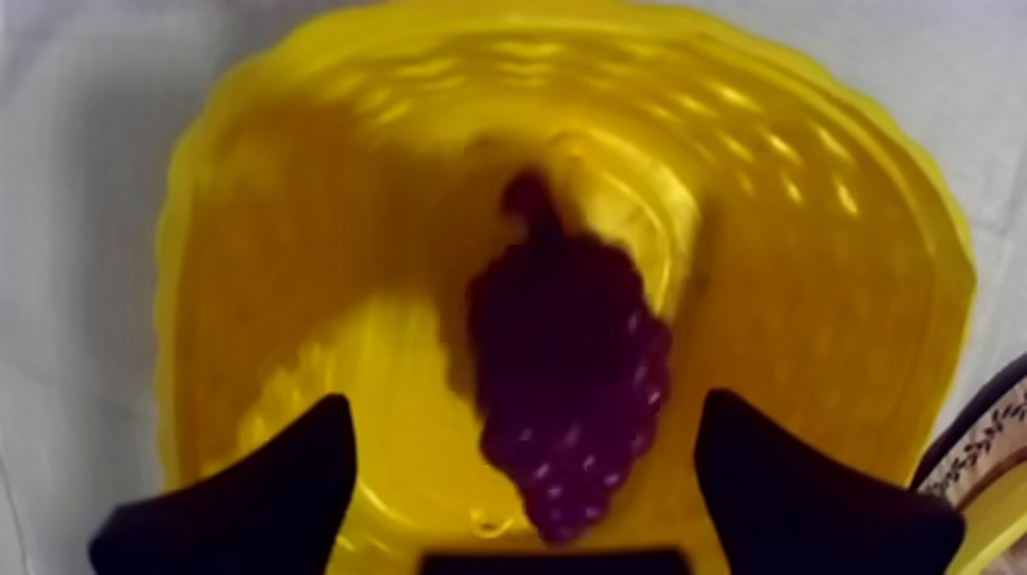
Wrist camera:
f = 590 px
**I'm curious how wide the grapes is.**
about 6.4 centimetres

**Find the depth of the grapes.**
about 18.2 centimetres

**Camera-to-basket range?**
about 16.5 centimetres

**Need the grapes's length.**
about 11.9 centimetres

